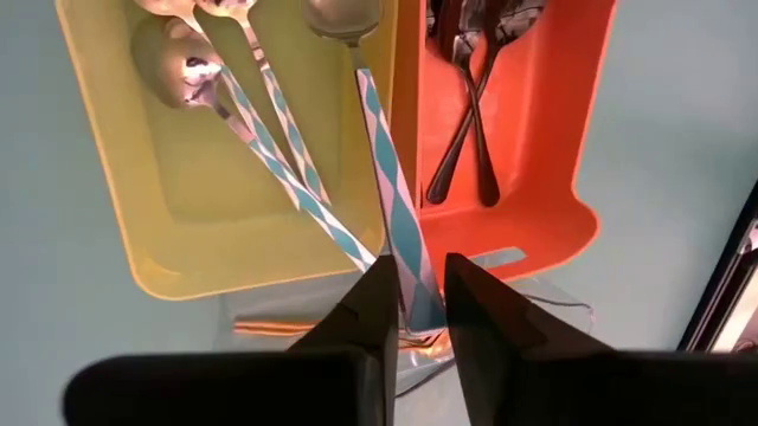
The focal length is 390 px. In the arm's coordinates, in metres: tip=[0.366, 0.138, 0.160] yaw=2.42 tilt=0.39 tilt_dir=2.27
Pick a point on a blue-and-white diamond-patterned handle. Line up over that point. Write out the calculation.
Blue-and-white diamond-patterned handle: at (422, 299)
Where the gripper would land: (412, 277)
Offset right in the image ≈ -0.003 m
Offset up in the image ≈ 0.002 m
Image right, in the arm's axes = (cos(yaw), sin(yaw)) = (cos(2.42), sin(2.42)) = (-0.751, 0.661)
Image up, in the arm's axes = (-sin(yaw), cos(yaw)) = (-0.661, -0.751)
Move = offset right × image right + offset up × image up = -0.003 × (-0.751, 0.661) + 0.002 × (-0.661, -0.751) = (0.001, -0.003) m
New position = tip + move = (0.366, 0.138) + (0.001, -0.003) = (0.367, 0.135) m
Distance to move = √(0.001² + (-0.003)²) = 0.003 m
Lined up before the move (within 0.02 m)? 0.003 < 0.02, so yes
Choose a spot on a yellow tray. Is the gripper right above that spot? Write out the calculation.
Yellow tray: at (219, 237)
Where the gripper would land: (412, 277)
Offset right in the image ≈ -0.053 m
Offset up in the image ≈ -0.047 m, after correcting for the viewing angle (in raw pixels, the point is above the landing spot)
Image right, in the arm's axes = (cos(yaw), sin(yaw)) = (cos(2.42), sin(2.42)) = (-0.751, 0.661)
Image up, in the arm's axes = (-sin(yaw), cos(yaw)) = (-0.661, -0.751)
Move = offset right × image right + offset up × image up = -0.053 × (-0.751, 0.661) + (-0.047) × (-0.661, -0.751) = (0.071, 0.000) m
New position = tip + move = (0.366, 0.138) + (0.071, 0.000) = (0.437, 0.138) m
Distance to move = √(0.071² + 0.000²) = 0.071 m
Lined up (within 0.02 m)? 0.071 ≥ 0.02, so no
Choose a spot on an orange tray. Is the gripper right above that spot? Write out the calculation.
Orange tray: at (538, 99)
Where the gripper would land: (412, 277)
Offset right in the image ≈ 0.179 m
Offset up in the image ≈ 0.023 m
Image right, in the arm's axes = (cos(yaw), sin(yaw)) = (cos(2.42), sin(2.42)) = (-0.751, 0.661)
Image up, in the arm's axes = (-sin(yaw), cos(yaw)) = (-0.661, -0.751)
Move = offset right × image right + offset up × image up = 0.179 × (-0.751, 0.661) + 0.023 × (-0.661, -0.751) = (-0.150, 0.101) m
New position = tip + move = (0.366, 0.138) + (-0.150, 0.101) = (0.216, 0.239) m
Distance to move = √((-0.150)² + 0.101²) = 0.181 m
Lined up (within 0.02 m)? 0.181 ≥ 0.02, so no
